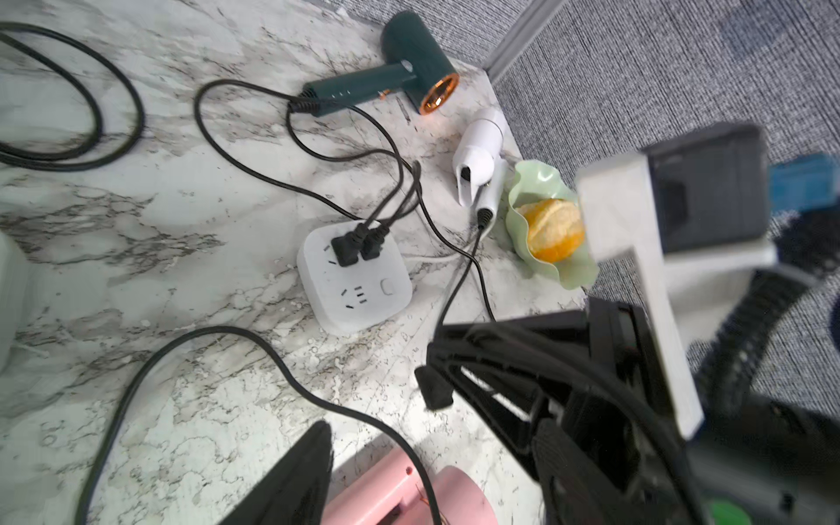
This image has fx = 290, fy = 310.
approach-axis distance from the jaw tips to the white power strip @ <357, 294> (centimetres) = 17
approach-axis distance from the jaw tips to the black plug @ <374, 241> (centimetres) = 19
left or right from the gripper to the white power strip @ <357, 294> = left
